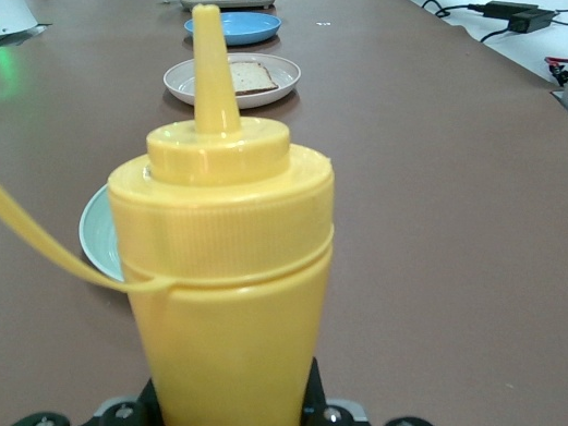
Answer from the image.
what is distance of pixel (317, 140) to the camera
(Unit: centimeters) It's roughly 50.0 cm from the lens.
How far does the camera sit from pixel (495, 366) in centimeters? I'd say 25.5 cm.
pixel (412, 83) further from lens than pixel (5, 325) yes
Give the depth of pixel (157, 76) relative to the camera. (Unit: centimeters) It's 68.3 cm away.
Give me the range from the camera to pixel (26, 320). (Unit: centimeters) Roughly 27.9 cm.
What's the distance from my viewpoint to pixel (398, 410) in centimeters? It's 23.1 cm away.
